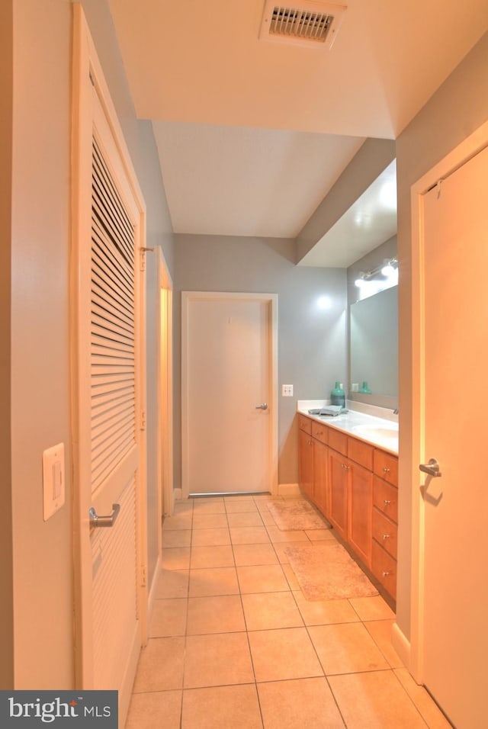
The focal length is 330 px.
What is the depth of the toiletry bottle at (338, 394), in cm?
349.8
